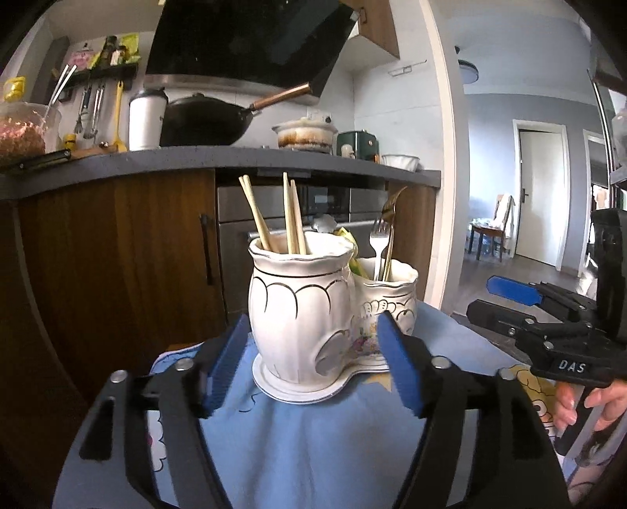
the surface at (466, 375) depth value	65 mm
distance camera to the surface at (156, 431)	135 mm
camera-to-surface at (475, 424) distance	146 mm
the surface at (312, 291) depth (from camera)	166 mm
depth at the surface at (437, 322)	337 mm
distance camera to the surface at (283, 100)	548 mm
